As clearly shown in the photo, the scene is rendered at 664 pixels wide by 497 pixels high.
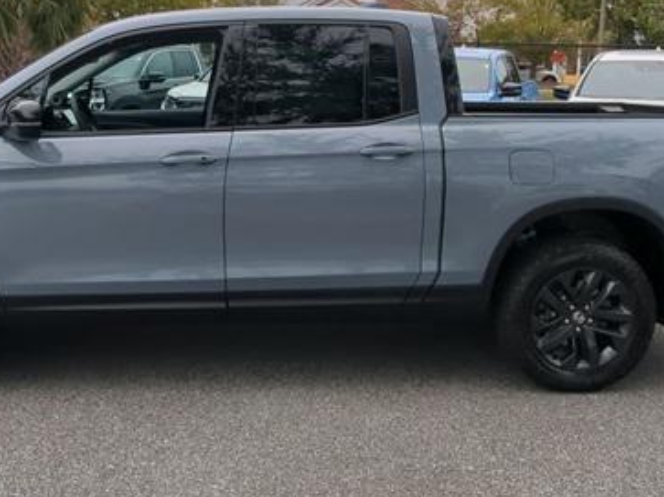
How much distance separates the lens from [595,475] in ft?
11.8

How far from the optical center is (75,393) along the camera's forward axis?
4.21 m

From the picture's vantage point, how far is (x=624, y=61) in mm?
10655

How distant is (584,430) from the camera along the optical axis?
4.00 m

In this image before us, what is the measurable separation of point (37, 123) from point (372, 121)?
1.55 m

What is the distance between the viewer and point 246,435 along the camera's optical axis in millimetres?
3822

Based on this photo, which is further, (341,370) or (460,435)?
(341,370)

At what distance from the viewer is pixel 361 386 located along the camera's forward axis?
4412 mm

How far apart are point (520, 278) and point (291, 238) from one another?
3.75 feet

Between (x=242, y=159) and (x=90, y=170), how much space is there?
0.70m

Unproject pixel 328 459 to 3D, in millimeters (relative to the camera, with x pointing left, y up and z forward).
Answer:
(20, -867, 3635)

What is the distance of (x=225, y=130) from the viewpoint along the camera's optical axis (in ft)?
13.1

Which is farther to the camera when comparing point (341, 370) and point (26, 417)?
point (341, 370)

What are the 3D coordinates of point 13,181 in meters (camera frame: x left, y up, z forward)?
(1.47, 0.31, 3.86)

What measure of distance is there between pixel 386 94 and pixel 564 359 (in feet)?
5.16

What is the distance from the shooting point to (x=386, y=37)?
4.15m

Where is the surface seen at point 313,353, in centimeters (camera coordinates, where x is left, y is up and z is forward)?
(11, -58, 486)

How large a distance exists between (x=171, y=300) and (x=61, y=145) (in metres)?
0.89

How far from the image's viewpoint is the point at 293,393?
429cm

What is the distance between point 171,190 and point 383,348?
1.68 meters
